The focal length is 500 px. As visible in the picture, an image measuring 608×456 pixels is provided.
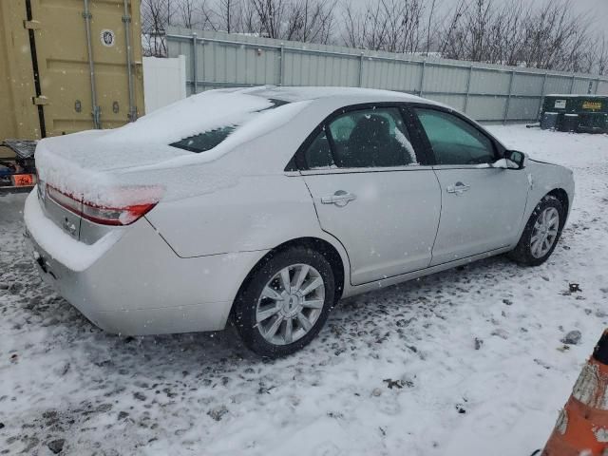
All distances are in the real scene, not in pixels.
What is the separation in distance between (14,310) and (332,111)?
2526 mm

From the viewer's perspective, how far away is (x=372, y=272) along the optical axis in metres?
3.32

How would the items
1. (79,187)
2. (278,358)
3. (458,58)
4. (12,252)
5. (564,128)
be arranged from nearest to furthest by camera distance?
(79,187) → (278,358) → (12,252) → (564,128) → (458,58)

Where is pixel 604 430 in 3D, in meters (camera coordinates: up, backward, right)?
(-0.71, -1.77, 1.05)

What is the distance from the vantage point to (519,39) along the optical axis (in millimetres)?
27312

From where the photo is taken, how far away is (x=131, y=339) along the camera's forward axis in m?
3.17

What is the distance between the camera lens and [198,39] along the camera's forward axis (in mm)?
12414

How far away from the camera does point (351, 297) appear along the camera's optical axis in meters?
3.94

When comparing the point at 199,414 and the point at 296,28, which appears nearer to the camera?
the point at 199,414

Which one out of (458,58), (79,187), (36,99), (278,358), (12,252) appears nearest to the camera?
(79,187)

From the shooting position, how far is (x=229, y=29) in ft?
67.2

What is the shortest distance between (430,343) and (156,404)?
1.73 metres

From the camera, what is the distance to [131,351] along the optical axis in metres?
3.04

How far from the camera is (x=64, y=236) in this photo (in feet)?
8.66

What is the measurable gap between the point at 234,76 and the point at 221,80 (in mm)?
409

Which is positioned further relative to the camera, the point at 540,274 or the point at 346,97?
the point at 540,274

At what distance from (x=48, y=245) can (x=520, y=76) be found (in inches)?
856

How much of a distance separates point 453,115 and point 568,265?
205 centimetres

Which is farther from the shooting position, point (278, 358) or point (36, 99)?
point (36, 99)

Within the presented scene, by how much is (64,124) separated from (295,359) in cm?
418

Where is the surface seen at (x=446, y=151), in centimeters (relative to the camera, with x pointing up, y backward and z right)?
(57, -377, 106)

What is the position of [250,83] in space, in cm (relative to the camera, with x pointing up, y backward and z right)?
(393, -1365, -146)

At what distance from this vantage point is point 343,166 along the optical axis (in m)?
3.09
